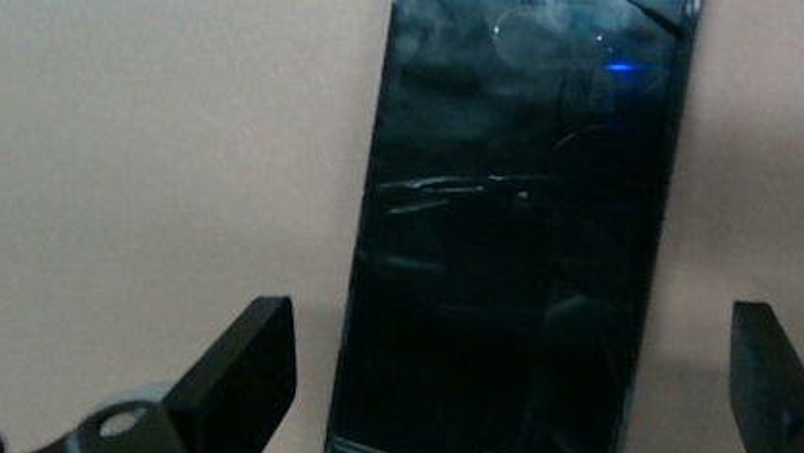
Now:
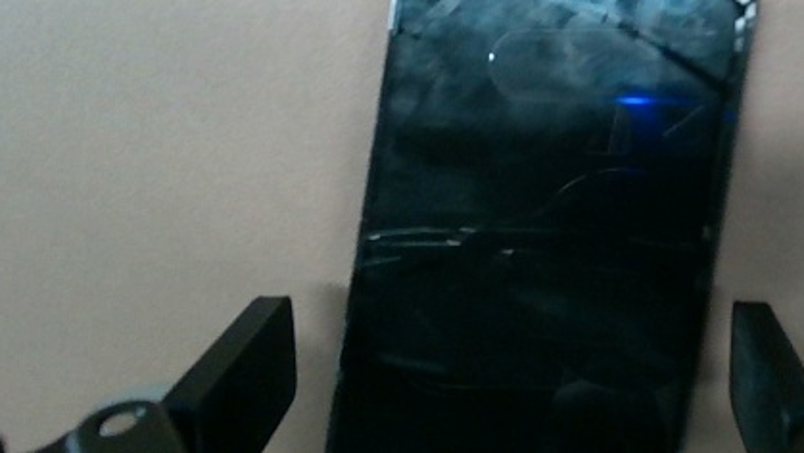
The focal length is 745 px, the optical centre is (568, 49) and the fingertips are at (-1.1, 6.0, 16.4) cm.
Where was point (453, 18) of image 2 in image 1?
out of view
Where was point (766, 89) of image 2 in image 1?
[716, 40]
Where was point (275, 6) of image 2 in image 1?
out of view
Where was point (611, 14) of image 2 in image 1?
out of view
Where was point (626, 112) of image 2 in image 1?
[597, 51]
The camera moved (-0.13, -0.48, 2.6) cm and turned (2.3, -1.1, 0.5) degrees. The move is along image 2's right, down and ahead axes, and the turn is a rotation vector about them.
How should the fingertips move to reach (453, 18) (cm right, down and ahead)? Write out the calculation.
In image 1: out of view, so can't triangulate
Depth ≈ 15.6 cm
Right of the camera = (x - centre x) · depth / focal length = (453 - 568) · 15.6 / 745 = -2.4 cm
Down from the camera = (y - centre y) · depth / focal length = (18 - 49) · 15.6 / 745 = -0.6 cm
From the fingertips = (right, down, depth) - fingertips = (-2.4, -0.6, 15.6) - (-1.1, 6.0, 16.4) = (-1.3, -6.6, -0.8) cm
If I closed now, would that point be between the fingertips? no
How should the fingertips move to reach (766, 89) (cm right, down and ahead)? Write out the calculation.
In image 1: (716, 40)
Lens distortion: small
Corrected for the turn = (716, 40) rotated by (-2.3, 1.1, -0.5) degrees = (731, 69)
Parallax in x = 731 - 766 = -35 px
Pixels from centre = 731 - 568 = 163 px
Depth = (focal length · move right - pixels from centre · move ahead) / parallax = (745 · (-0.13) - 163 · 2.6) / (-35) = (-96.85 - 423.8) / (-35) = -520.65 / (-35) = 14.9 cm
Right of the camera = (x - centre x) · depth / focal length = (766 - 568) · 14.9 / 745 = 4.0 cm
Down from the camera = (y - centre y) · depth / focal length = (89 - 49) · 14.9 / 745 = 0.8 cm
From the fingertips = (right, down, depth) - fingertips = (4.0, 0.8, 14.9) - (-1.1, 6.0, 16.4) = (5.1, -5.2, -1.5) cm
If I closed now, would that point be between the fingertips? no
